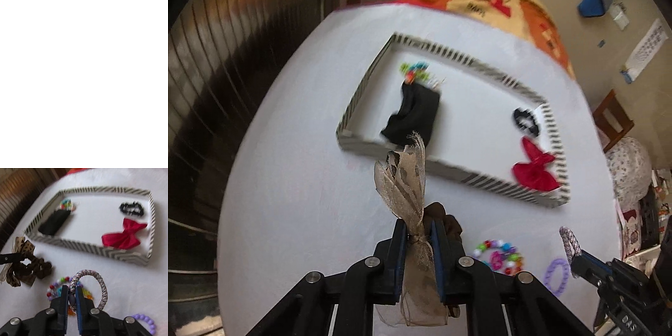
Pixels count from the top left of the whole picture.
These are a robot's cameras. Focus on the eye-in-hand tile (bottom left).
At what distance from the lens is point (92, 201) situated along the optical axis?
34.4 centimetres

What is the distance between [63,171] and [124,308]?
92.1 centimetres

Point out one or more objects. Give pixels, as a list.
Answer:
- purple bead bracelet [147, 320]
- multicoloured bead bracelet [54, 292]
- braided hair tie [99, 279]

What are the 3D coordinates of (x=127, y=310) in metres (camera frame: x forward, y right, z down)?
(0.159, 0.074, 0.094)

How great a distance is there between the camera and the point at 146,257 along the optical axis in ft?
0.539

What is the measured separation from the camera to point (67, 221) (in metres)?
0.321

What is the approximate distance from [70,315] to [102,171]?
49.0 cm

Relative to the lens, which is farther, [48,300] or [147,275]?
[48,300]

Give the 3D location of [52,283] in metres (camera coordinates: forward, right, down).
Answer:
(0.225, -0.064, 0.065)

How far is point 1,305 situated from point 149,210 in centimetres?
47.6

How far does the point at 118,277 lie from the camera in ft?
0.641

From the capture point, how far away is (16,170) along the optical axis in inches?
16.08

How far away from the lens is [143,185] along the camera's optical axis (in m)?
0.299

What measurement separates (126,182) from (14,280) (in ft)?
1.442

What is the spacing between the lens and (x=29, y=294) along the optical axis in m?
0.224

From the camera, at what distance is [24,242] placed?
228 millimetres

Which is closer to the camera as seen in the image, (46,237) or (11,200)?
(46,237)

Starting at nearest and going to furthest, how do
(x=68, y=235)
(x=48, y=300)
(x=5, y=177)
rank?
1. (x=48, y=300)
2. (x=68, y=235)
3. (x=5, y=177)
